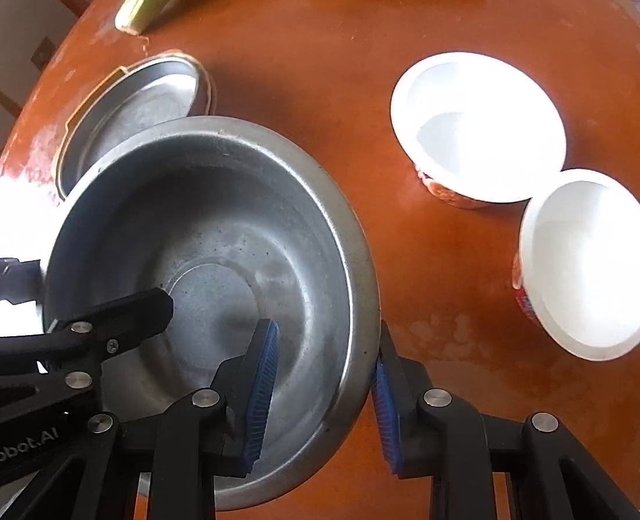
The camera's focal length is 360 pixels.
how much farther is the spot at pixel 42,135 compared to the spot at pixel 413,184
=> 6.9 centimeters
The spot at pixel 344,188 and the spot at pixel 127,438: distance?
=> 20.0 centimeters
Depth to the spot at pixel 127,438, please.
=> 6.7 centimeters
How far into the scene is the spot at pixel 344,188, counting from the camera?
=> 23.5 centimeters
The spot at pixel 569,36 and the spot at pixel 209,374: which of them is farther from the lens?
=> the spot at pixel 569,36
Compute the depth of the spot at pixel 378,133 in camera coordinates.
=> 24.3 centimeters
Distance between the spot at pixel 209,374 and the spot at pixel 569,36 please
=> 43.0 centimeters
